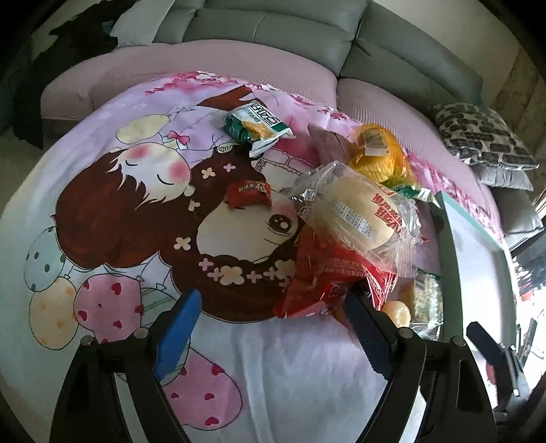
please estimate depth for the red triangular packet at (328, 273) 11.0 cm
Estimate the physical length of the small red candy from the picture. 4.0 cm
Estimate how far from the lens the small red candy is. 18.0 cm
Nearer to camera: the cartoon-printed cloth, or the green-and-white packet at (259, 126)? the cartoon-printed cloth
